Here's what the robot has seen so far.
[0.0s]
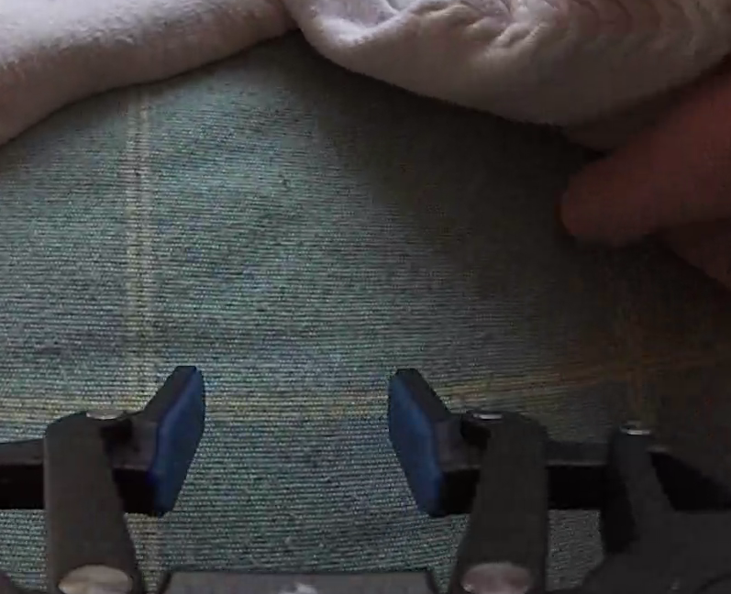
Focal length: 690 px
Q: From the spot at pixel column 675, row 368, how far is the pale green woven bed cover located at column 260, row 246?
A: roughly 15 cm
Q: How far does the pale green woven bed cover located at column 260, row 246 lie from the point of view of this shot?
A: Roughly 20 cm from the viewpoint.
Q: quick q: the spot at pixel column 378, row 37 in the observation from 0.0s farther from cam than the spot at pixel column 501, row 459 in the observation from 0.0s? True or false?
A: true
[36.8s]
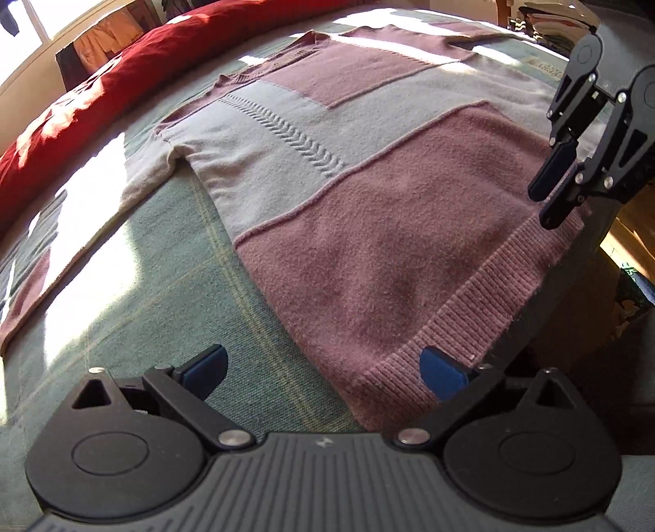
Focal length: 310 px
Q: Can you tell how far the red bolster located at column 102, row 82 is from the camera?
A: Approximately 47 cm.
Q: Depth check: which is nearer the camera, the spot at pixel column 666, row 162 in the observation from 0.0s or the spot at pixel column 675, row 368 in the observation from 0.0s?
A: The spot at pixel column 666, row 162 in the observation from 0.0s is the nearer one.
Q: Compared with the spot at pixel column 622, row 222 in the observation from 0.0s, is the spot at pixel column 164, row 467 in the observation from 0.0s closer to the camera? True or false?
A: true
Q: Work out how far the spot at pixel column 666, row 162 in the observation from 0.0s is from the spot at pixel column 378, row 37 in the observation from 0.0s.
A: It's about 10 cm.
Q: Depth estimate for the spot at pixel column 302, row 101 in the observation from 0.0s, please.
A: Maybe 22 cm.
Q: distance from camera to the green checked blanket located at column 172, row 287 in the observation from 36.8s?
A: 22 cm, roughly.
